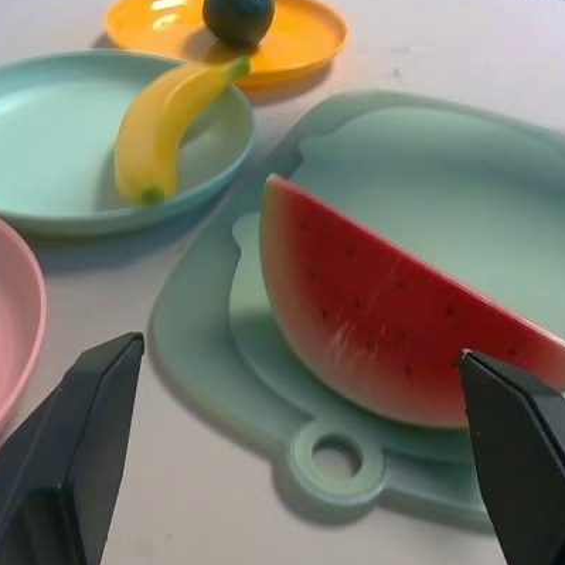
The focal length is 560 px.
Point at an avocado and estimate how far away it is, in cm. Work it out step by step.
Pixel: (237, 14)
Edge pixels: (204, 19), (272, 19)
Apparent size = 272 - 204 = 68 px
Physical size ≈ 5.7 cm
Distance = focal length × physical size / apparent size = 560 × 5.7 / 68 = 46.9 cm
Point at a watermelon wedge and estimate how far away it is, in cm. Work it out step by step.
Pixel: (373, 319)
Edge pixels: (355, 402), (433, 267)
Apparent size = √((433 - 355)² + (402 - 267)²) = 156 px
Physical size ≈ 6.0 cm
Distance = focal length × physical size / apparent size = 560 × 6.0 / 156 = 21.5 cm
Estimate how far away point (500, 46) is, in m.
0.524
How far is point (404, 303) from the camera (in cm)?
19.8
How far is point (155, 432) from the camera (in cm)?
22.2
